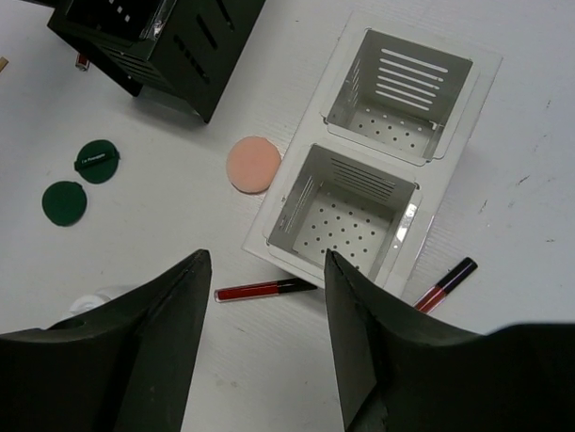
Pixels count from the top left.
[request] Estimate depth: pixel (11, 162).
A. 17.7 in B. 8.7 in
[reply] A. 17.7 in
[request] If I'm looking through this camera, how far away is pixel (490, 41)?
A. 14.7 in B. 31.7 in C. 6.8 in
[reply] A. 14.7 in
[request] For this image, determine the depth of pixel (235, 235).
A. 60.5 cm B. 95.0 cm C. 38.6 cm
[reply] C. 38.6 cm
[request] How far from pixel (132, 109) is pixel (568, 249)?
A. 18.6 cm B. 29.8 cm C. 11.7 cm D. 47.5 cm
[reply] D. 47.5 cm
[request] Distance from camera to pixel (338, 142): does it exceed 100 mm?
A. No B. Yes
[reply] B. Yes
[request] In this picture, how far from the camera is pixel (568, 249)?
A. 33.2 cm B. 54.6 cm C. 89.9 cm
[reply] A. 33.2 cm
